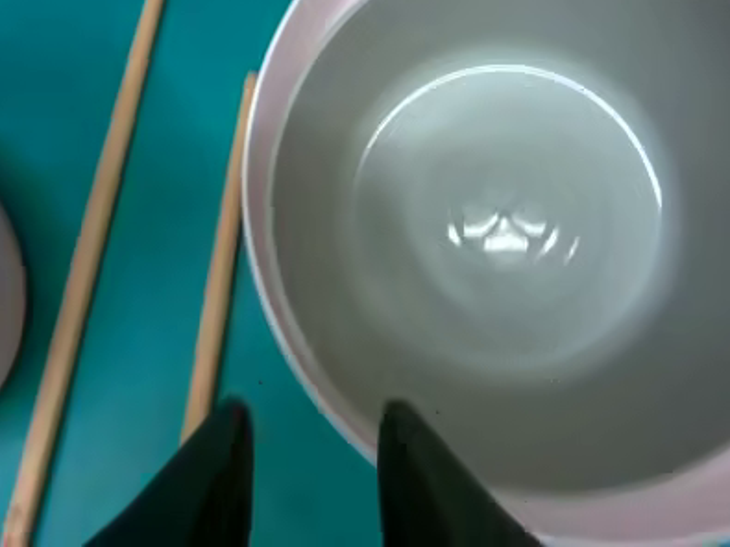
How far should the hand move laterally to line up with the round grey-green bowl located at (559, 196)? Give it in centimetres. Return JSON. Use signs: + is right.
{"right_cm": 7.0}
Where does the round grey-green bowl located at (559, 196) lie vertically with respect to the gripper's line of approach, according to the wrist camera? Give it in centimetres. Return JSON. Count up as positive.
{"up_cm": 0.4}
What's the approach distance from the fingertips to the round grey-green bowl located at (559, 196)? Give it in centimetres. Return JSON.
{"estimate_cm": 8.5}
